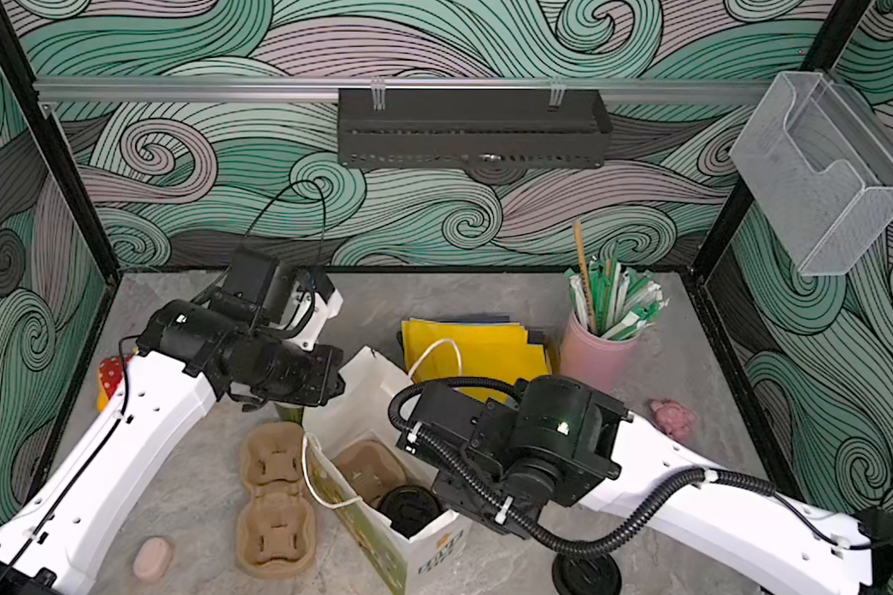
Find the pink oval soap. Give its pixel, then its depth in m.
(152, 557), 0.848 m
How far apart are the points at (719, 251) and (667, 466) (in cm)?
94.1
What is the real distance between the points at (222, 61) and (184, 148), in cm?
18.7
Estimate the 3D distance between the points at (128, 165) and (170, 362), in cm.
73.7
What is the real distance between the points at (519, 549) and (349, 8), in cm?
81.2
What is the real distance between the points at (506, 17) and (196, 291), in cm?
72.5
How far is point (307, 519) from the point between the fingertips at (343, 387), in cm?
22.0
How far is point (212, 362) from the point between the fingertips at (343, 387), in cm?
27.2
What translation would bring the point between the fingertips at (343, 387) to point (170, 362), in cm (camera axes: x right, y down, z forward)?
-12.3, -4.8, -25.8
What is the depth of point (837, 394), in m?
0.921
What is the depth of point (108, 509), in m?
0.443
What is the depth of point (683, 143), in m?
1.067
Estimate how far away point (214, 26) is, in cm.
91.3
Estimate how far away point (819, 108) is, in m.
0.903
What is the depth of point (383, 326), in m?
1.152
